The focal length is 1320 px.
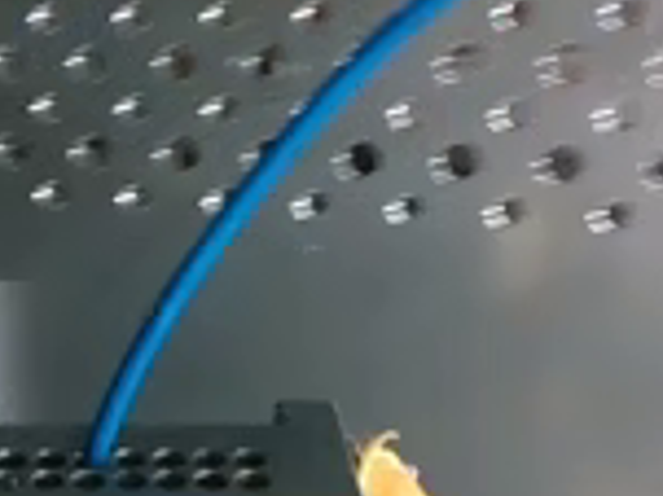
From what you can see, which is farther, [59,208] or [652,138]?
[59,208]

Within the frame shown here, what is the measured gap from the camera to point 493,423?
289mm

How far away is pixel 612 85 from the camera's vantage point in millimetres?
276

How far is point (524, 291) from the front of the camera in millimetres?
284

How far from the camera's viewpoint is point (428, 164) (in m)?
0.28

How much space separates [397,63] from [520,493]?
95mm

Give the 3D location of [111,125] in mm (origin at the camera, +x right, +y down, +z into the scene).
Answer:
(-48, -28, 292)

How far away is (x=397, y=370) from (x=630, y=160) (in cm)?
6.3

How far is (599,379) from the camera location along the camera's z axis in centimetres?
28.5

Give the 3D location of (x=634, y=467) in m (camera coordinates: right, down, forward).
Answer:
(0.062, 0.046, 0.286)

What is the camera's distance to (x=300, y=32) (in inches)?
11.16

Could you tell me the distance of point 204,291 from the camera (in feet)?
0.97

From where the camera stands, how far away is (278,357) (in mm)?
294

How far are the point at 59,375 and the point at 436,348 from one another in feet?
0.28

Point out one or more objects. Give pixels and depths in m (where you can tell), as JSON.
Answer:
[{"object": "perforated table", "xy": [594, 366], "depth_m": 0.284}, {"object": "blue cable", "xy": [313, 129]}]

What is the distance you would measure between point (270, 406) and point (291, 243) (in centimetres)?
3.6
